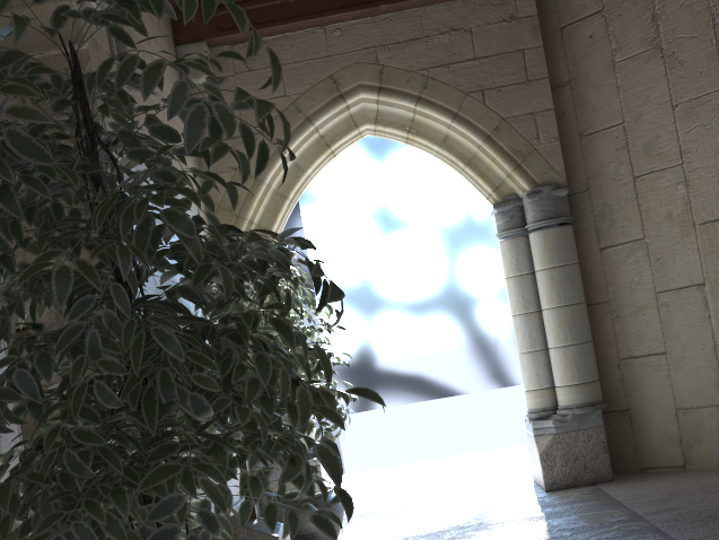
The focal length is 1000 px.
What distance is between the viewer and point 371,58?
19.9 ft

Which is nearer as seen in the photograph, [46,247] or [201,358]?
[201,358]

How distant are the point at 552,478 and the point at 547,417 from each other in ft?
1.25

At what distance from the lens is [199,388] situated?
60.1 inches

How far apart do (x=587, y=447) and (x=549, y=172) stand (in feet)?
5.34

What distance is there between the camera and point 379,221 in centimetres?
786

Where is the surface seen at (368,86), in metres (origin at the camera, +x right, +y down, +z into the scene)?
(0.05, -1.08, 6.05)

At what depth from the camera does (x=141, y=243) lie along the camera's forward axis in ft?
4.59

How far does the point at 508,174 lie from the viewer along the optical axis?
603 centimetres

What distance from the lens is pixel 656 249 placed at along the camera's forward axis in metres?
5.77

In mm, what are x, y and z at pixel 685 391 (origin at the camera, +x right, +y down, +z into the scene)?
(1857, 691, 5663)

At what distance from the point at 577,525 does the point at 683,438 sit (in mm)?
1417

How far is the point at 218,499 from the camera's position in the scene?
1.38m

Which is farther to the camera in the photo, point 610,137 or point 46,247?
point 610,137

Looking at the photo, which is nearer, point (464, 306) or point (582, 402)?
point (582, 402)

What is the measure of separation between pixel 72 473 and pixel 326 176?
21.7 feet

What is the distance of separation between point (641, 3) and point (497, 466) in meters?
3.45

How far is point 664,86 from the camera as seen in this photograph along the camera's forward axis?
569cm

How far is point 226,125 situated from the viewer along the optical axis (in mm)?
1482

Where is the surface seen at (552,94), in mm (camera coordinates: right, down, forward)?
(1180, -1066, 6242)

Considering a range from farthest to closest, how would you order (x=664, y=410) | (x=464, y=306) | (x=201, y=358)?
(x=464, y=306), (x=664, y=410), (x=201, y=358)

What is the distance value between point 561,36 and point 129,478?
5.27 meters

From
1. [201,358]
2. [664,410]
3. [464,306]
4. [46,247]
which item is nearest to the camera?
[201,358]
